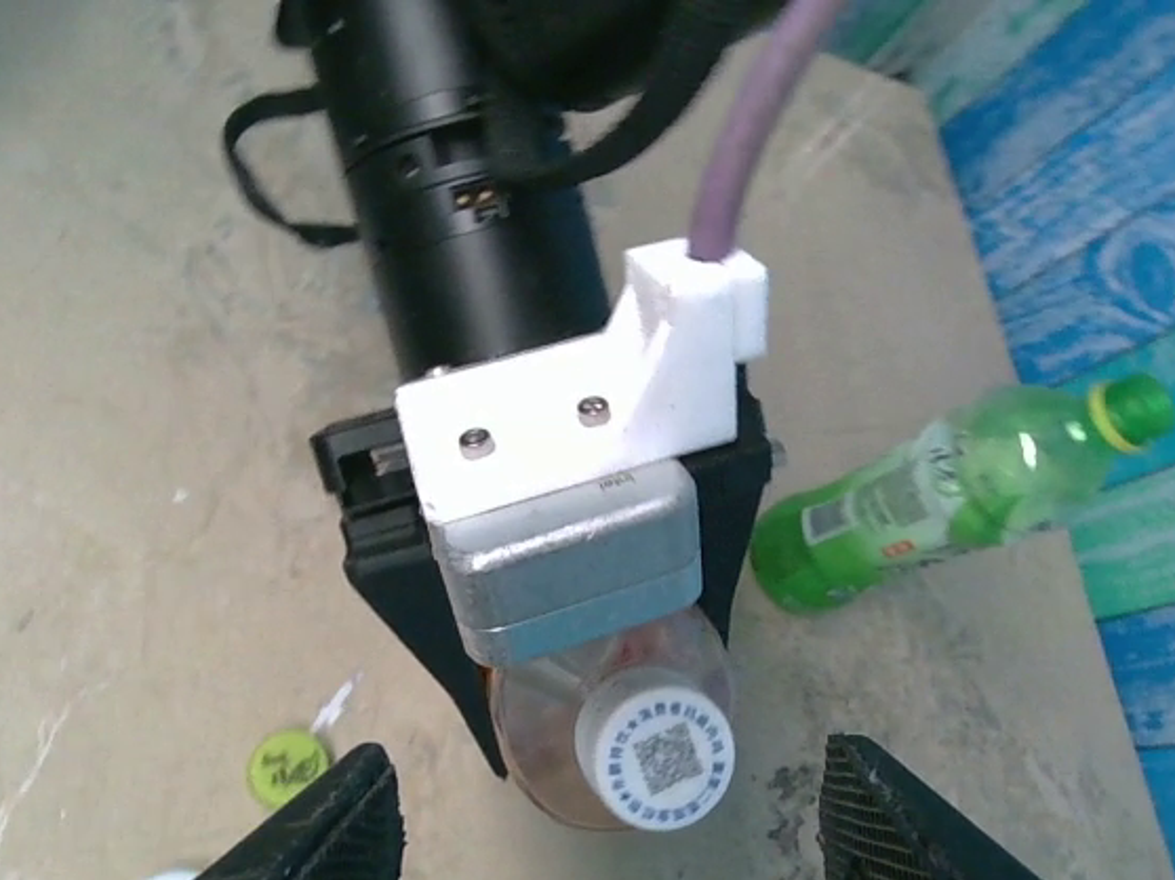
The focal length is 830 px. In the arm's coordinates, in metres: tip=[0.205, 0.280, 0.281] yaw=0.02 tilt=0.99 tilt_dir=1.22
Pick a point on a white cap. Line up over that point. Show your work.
White cap: at (653, 737)
Spot straight below the gripper: (273, 834)
Gap right in the image ~ 0.039 m
Gap up in the image ~ 0.014 m
Image right, in the arm's axes = (cos(yaw), sin(yaw)) = (cos(0.02), sin(0.02)) = (1.000, 0.020)
Image up, in the arm's axes = (-sin(yaw), cos(yaw)) = (-0.020, 1.000)
Move = gap right * image right + gap up * image up = 0.039 * (1.000, 0.020) + 0.014 * (-0.020, 1.000) = (0.039, 0.015) m
Target = tip + move = (0.205, 0.280) + (0.039, 0.015) = (0.244, 0.295) m
Length of the move = sqrt(0.039**2 + 0.015**2) = 0.042 m
Already lined up (within 0.02 m)? 0.042 >= 0.02, so no
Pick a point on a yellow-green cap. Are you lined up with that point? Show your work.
Yellow-green cap: at (289, 758)
Spot straight below the gripper: (273, 834)
Gap right in the image ~ 0.002 m
Gap up in the image ~ 0.028 m
Image right, in the arm's axes = (cos(yaw), sin(yaw)) = (cos(0.02), sin(0.02)) = (1.000, 0.020)
Image up, in the arm's axes = (-sin(yaw), cos(yaw)) = (-0.020, 1.000)
Move = gap right * image right + gap up * image up = 0.002 * (1.000, 0.020) + 0.028 * (-0.020, 1.000) = (0.001, 0.028) m
Target = tip + move = (0.205, 0.280) + (0.001, 0.028) = (0.206, 0.308) m
Length of the move = sqrt(0.001**2 + 0.028**2) = 0.028 m
Lined up (within 0.02 m)? 0.028 >= 0.02, so no
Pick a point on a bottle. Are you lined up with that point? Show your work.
Bottle: at (1001, 468)
Spot straight below the gripper: (273, 834)
Gap right in the image ~ 0.242 m
Gap up in the image ~ 0.140 m
Image right, in the arm's axes = (cos(yaw), sin(yaw)) = (cos(0.02), sin(0.02)) = (1.000, 0.020)
Image up, in the arm's axes = (-sin(yaw), cos(yaw)) = (-0.020, 1.000)
Move = gap right * image right + gap up * image up = 0.242 * (1.000, 0.020) + 0.140 * (-0.020, 1.000) = (0.239, 0.145) m
Target = tip + move = (0.205, 0.280) + (0.239, 0.145) = (0.444, 0.425) m
Length of the move = sqrt(0.239**2 + 0.145**2) = 0.280 m
Lined up (within 0.02 m)? 0.280 >= 0.02, so no
